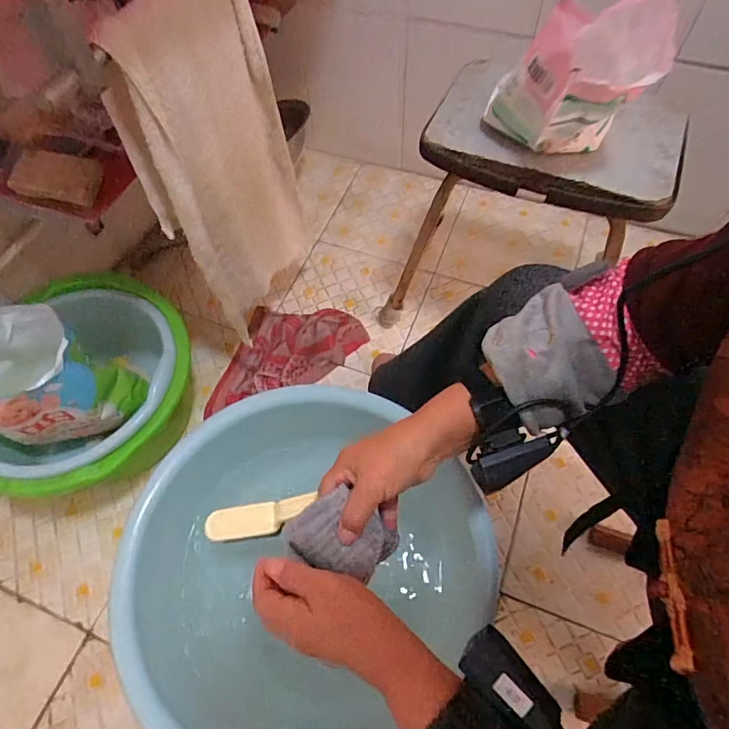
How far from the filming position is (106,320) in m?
0.892

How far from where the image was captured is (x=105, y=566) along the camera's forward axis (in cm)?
80.6

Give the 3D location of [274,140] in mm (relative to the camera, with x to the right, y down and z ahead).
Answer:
(-147, -364, 776)

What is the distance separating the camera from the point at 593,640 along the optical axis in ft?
2.364

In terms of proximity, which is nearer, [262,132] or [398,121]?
[262,132]

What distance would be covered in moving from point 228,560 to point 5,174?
2.040ft

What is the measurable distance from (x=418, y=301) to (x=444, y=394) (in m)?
0.671

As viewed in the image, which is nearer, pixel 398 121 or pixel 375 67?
pixel 375 67

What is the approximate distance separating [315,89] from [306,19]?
0.626ft

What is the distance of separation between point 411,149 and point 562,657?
3.825 ft

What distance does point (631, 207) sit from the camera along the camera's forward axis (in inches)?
23.43

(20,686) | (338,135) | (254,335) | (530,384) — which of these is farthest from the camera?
(338,135)

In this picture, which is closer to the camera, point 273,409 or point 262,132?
point 273,409

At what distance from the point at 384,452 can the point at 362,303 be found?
679mm

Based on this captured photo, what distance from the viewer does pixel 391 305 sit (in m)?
0.963

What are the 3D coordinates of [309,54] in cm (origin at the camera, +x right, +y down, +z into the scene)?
(-12.0, -67.7, 104.3)

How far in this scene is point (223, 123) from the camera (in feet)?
2.061

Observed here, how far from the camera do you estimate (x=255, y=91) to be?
2.274ft

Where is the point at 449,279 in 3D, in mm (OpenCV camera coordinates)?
(196, -196, 1093)

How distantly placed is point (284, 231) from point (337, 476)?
0.521 metres

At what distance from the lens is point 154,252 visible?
1.093 meters

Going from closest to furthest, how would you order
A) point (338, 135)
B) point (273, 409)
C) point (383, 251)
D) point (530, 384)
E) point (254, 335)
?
point (530, 384)
point (273, 409)
point (254, 335)
point (383, 251)
point (338, 135)

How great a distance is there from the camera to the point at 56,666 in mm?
740
